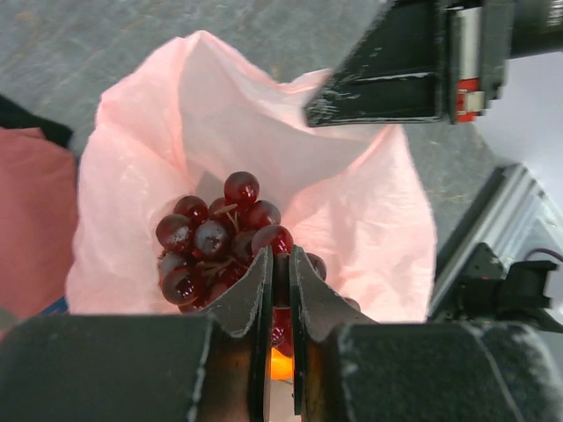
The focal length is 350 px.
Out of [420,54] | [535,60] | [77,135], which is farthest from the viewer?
[535,60]

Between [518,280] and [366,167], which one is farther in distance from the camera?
[518,280]

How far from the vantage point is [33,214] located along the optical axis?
0.291 meters

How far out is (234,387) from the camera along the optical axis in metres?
0.048

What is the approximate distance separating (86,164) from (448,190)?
54.3 cm

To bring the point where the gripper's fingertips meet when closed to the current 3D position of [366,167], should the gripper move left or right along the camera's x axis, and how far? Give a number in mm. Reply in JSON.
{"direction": "right", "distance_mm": 51}

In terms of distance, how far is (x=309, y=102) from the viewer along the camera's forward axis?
204 millimetres

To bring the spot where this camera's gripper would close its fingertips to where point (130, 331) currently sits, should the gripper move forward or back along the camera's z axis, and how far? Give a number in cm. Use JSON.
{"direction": "back", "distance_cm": 11.6}

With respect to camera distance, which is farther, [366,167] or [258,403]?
[366,167]

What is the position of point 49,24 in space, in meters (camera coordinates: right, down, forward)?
(-0.256, -0.204, 0.369)

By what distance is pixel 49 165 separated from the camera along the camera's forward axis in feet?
0.997

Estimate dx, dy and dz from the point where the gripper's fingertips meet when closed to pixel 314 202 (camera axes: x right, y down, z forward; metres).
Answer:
(0.020, -0.025, 0.071)

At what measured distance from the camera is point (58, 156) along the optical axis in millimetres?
311

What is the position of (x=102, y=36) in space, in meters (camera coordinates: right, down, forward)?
(-0.210, -0.201, 0.388)

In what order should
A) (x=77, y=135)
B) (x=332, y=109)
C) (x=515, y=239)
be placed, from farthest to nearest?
(x=515, y=239) > (x=77, y=135) > (x=332, y=109)

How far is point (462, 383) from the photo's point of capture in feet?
0.098

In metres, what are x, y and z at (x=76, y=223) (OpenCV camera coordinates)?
(-0.193, 0.010, 0.313)

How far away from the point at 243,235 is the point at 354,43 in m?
0.475

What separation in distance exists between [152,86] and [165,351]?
0.540 ft

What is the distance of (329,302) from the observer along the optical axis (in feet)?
0.283

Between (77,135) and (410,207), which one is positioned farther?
(77,135)

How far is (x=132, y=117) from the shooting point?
0.169 metres

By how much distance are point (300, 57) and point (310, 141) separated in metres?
0.337

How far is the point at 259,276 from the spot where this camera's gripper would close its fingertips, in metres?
0.043

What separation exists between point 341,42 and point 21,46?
0.411 meters

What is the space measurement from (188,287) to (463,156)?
1.880 ft

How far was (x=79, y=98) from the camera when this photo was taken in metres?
0.368
